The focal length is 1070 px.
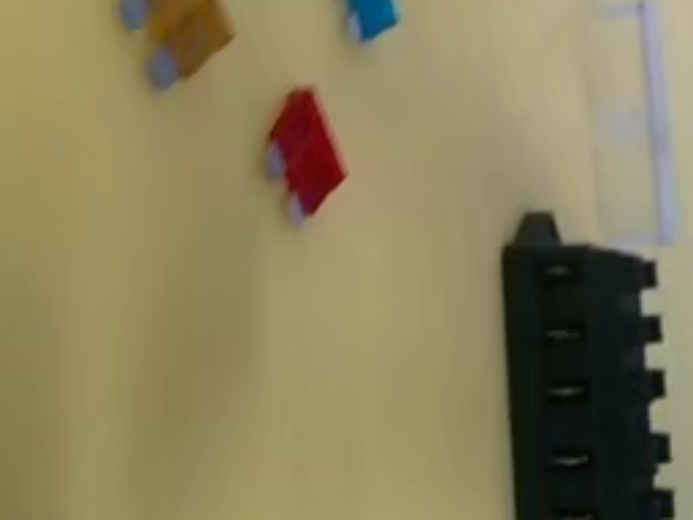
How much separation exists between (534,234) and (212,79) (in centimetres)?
14.6

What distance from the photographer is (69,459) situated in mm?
117

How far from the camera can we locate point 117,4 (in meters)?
0.131

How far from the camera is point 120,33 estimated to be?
0.437 ft

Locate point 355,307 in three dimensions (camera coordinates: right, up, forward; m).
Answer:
(0.001, -0.008, 0.194)

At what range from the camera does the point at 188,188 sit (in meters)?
0.145

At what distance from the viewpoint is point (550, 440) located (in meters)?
0.272

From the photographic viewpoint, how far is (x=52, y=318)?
11.6 centimetres

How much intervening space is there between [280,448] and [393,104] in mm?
84

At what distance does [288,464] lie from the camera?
0.540 ft

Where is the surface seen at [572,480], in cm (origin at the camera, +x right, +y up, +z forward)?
(5.4, -5.4, 27.0)

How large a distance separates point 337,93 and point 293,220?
3.2 centimetres

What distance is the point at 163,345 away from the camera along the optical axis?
0.446 feet

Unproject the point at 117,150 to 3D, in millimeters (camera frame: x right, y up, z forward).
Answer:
(-29, 14, 131)

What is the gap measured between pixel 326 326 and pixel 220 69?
50 mm

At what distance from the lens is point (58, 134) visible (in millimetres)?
120
